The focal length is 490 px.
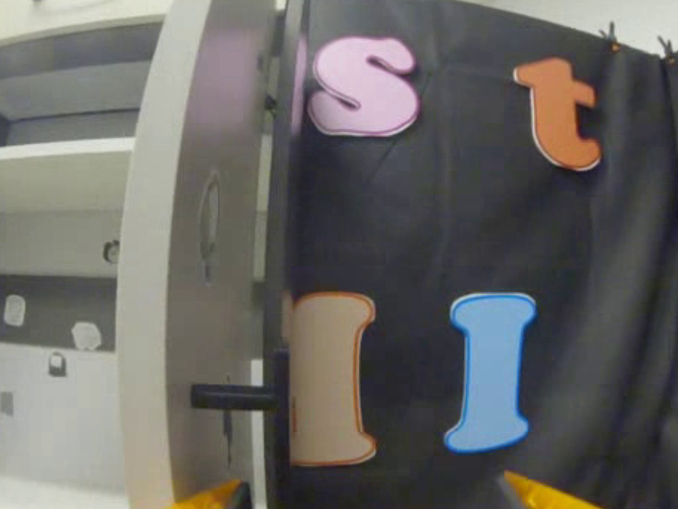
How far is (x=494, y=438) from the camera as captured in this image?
0.717 meters

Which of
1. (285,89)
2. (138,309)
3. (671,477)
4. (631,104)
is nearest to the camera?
(138,309)

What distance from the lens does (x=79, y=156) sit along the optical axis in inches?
15.91

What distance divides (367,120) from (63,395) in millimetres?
690

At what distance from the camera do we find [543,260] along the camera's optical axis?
744 mm

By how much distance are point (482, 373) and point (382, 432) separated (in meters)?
0.200

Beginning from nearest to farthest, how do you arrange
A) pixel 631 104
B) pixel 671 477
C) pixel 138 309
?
pixel 138 309 → pixel 671 477 → pixel 631 104

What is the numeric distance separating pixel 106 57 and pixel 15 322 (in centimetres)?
45.1

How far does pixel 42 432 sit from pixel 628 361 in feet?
3.172

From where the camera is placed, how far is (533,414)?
720 mm

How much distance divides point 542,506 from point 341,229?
646 millimetres

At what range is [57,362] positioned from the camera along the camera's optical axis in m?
0.605

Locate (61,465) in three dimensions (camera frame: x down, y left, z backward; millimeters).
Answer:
(357, 437, -577)

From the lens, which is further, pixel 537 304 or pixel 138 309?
pixel 537 304

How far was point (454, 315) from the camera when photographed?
0.732 metres

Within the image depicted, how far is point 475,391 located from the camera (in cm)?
72.2

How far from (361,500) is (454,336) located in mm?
363

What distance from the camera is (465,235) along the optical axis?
0.744m

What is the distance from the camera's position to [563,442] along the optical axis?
2.271 feet

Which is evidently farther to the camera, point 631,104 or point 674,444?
point 631,104

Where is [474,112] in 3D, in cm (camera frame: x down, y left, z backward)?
(-28.8, -23.3, -77.9)

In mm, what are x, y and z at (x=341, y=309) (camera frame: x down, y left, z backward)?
(98, -5, -739)

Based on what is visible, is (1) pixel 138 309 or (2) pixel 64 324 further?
(2) pixel 64 324
